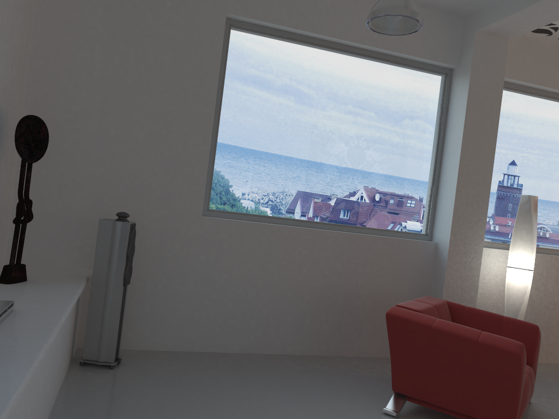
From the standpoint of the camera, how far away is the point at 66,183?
3.95 m

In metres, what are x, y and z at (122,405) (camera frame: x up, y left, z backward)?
(-1.24, 1.00, -3.06)

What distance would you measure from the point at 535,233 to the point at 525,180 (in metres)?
0.87

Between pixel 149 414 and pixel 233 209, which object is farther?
pixel 233 209

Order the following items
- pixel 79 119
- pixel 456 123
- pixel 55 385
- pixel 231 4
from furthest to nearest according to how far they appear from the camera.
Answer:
pixel 456 123, pixel 231 4, pixel 79 119, pixel 55 385

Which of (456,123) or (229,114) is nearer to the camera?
(229,114)

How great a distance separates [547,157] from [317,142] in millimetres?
2742

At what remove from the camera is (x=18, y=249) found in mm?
3279

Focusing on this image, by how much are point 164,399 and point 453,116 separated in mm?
3764

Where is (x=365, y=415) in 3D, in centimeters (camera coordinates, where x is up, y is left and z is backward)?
(-143, -60, -336)

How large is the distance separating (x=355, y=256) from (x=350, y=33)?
6.99 ft

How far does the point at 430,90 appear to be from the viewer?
4987 millimetres

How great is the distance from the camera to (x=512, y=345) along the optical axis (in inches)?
123

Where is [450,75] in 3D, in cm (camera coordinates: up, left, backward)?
(139, -177, -501)

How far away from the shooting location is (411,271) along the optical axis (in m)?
4.86

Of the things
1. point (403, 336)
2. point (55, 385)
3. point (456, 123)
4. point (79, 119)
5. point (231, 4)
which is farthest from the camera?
point (456, 123)

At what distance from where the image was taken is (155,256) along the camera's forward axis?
4166 millimetres

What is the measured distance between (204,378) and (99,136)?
6.99ft

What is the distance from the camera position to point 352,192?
479cm

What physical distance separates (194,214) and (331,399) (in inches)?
74.4

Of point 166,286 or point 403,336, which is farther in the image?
point 166,286

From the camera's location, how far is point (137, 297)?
414 cm

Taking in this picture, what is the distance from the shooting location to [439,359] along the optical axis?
10.9 feet
